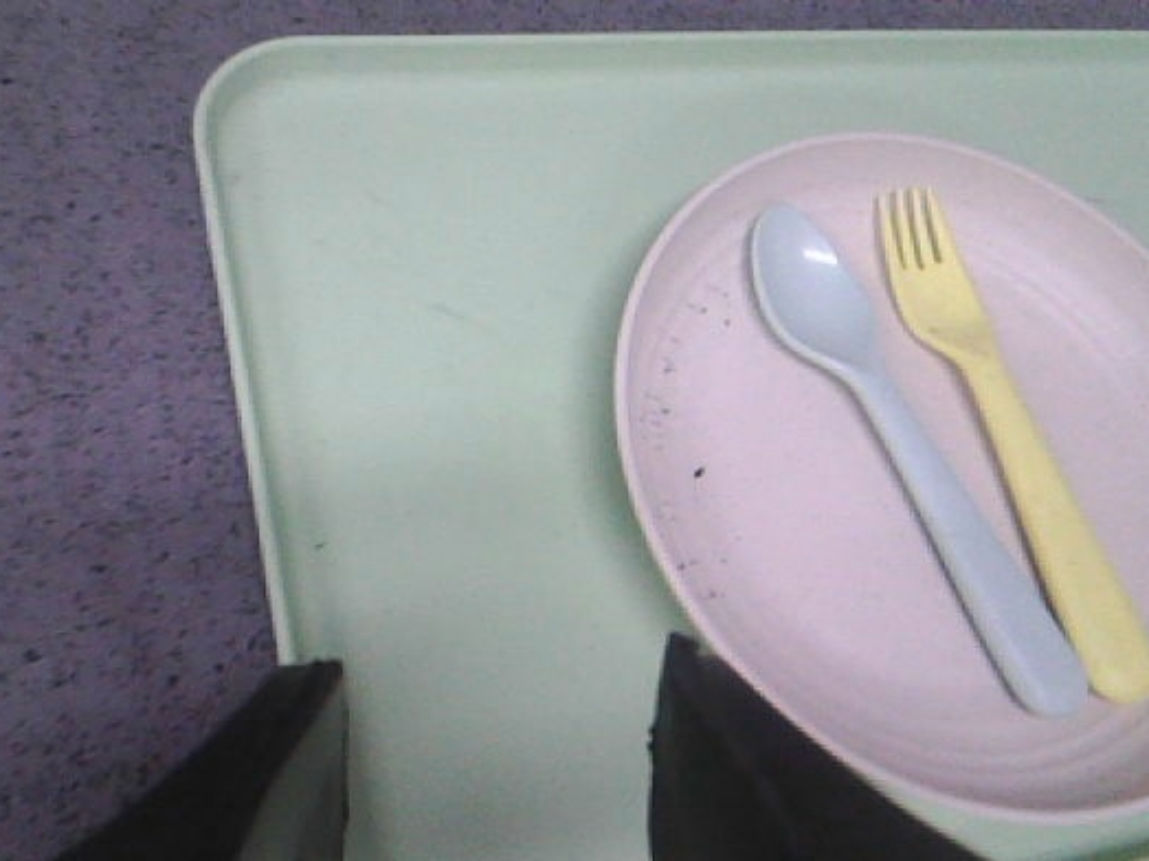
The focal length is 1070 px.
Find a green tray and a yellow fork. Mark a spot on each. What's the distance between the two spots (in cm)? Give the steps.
Green tray: pixel (438, 209), depth: about 31.3 cm
Yellow fork: pixel (930, 284), depth: about 32.9 cm
Gap across the image: about 15.0 cm
Depth gap = 32.9 - 31.3 = 1.6 cm
Straight-line distance = sqrt(gap across the image^2 + depth gap^2) = sqrt(15.0^2 + 1.6^2) = 15.1 cm
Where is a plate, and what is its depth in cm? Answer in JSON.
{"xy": [789, 543], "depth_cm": 29.2}
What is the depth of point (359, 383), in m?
0.287
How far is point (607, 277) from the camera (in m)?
0.316
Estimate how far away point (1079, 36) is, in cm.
38.5
